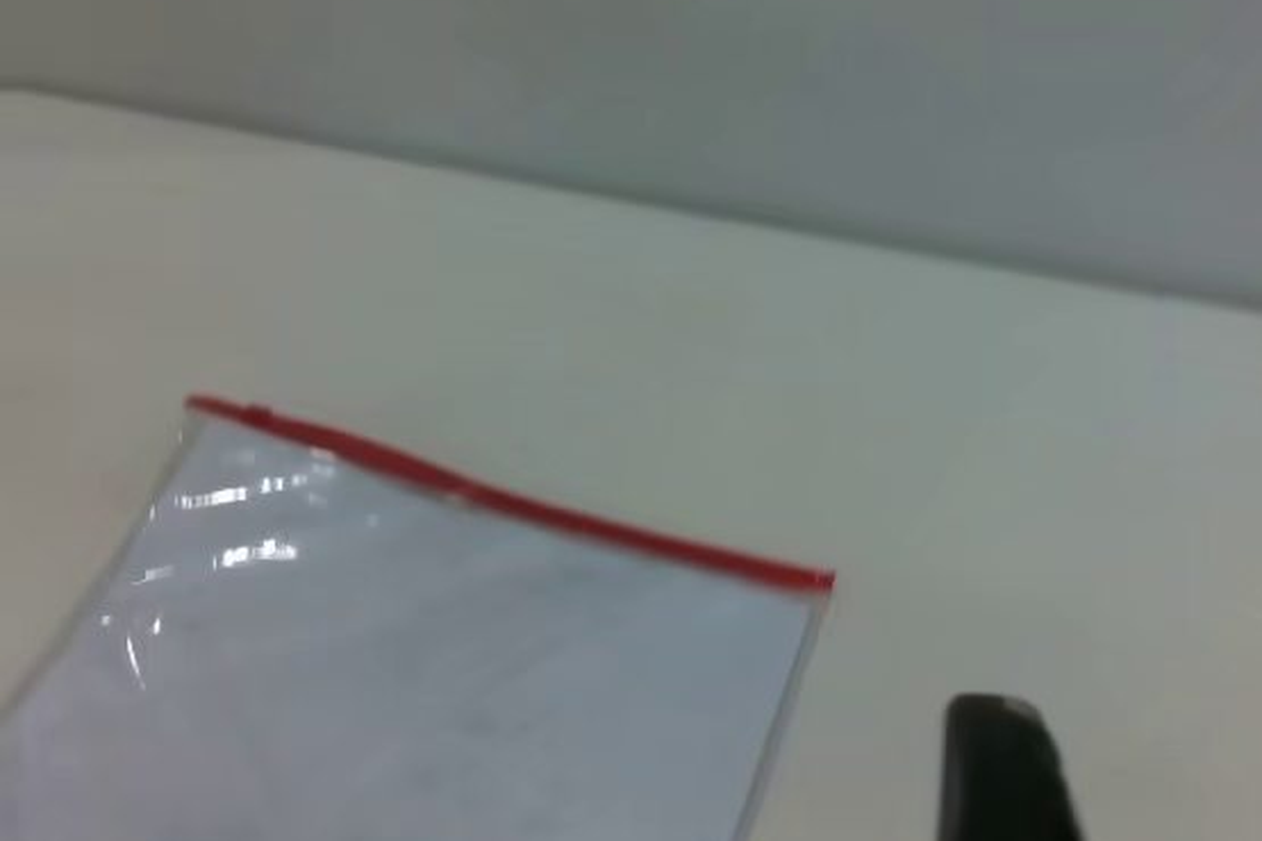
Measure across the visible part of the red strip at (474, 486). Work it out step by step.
Actual span: about 33.6 cm
Edges: (186, 403), (828, 589)
Span in the image = sqrt((828 - 186)^2 + (589 - 403)^2) = 668 px
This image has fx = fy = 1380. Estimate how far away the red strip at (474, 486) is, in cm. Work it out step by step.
Distance = focal length * actual span / span in the image = 1380 * 33.6 / 668 = 69.4 cm
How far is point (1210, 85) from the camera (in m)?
0.68
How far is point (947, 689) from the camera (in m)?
0.59
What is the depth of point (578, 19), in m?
0.74
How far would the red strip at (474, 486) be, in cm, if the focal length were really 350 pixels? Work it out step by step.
Distance = focal length * actual span / span in the image = 350 * 33.6 / 668 = 17.6 cm
